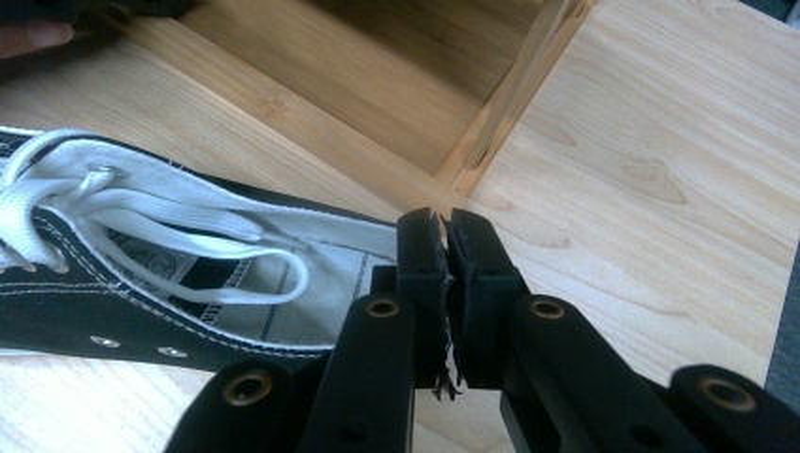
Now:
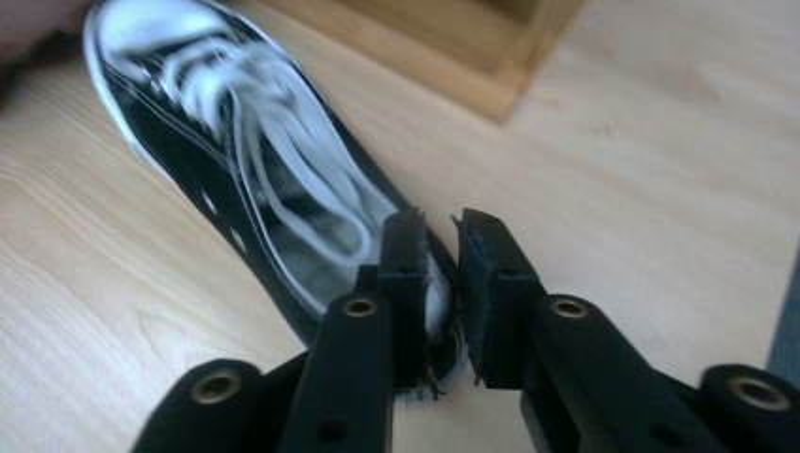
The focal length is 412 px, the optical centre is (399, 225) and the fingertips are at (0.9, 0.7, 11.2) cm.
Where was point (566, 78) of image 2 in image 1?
[523, 172]
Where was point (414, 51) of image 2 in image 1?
[346, 141]
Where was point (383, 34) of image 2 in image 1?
[310, 115]
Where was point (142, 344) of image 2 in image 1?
out of view
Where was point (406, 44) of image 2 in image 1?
[337, 130]
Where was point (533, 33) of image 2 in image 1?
[488, 120]
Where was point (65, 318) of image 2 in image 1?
out of view
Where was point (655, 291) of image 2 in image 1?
out of view
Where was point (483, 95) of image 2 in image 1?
[427, 199]
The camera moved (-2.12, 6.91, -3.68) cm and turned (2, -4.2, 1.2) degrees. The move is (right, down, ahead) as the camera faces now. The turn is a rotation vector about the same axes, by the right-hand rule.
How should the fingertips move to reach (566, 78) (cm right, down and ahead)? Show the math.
In image 1: (523, 172)
Lens distortion: small
Corrected for the turn = (523, 172) rotated by (-2, 4.2, -1.2) degrees = (555, 182)
Shift in y = 182 - 78 = 104 px
Pixels from centre = 182 - 225 = -43 px
Depth = (focal length · move down - pixels from centre · move ahead) / shift = (412 · 6.91 - (-43) · (-3.68)) / 104 = (2846.92 - 158.24) / 104 = 2688.68 / 104 = 25.9 cm
Right of the camera = (x - centre x) · depth / focal length = (566 - 399) · 25.9 / 412 = 10.5 cm
Down from the camera = (y - centre y) · depth / focal length = (78 - 225) · 25.9 / 412 = -9.2 cm
From the fingertips = (right, down, depth) - fingertips = (10.5, -9.2, 25.9) - (0.9, 0.7, 11.2) = (9.6, -9.9, 14.7) cm
Between the fingers? no
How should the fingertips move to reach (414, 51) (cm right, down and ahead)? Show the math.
In image 1: (346, 141)
Lens distortion: small
Corrected for the turn = (346, 141) rotated by (-2, 4.2, -1.2) degrees = (375, 157)
Shift in y = 157 - 51 = 106 px
Pixels from centre = 157 - 225 = -68 px
Depth = (focal length · move down - pixels from centre · move ahead) / shift = (412 · 6.91 - (-68) · (-3.68)) / 106 = (2846.92 - 250.24) / 106 = 2596.68 / 106 = 24.5 cm
Right of the camera = (x - centre x) · depth / focal length = (414 - 399) · 24.5 / 412 = 0.9 cm
Down from the camera = (y - centre y) · depth / focal length = (51 - 225) · 24.5 / 412 = -10.3 cm
From the fingertips = (right, down, depth) - fingertips = (0.9, -10.3, 24.5) - (0.9, 0.7, 11.2) = (0.0, -11.0, 13.3) cm
Between the fingers? no
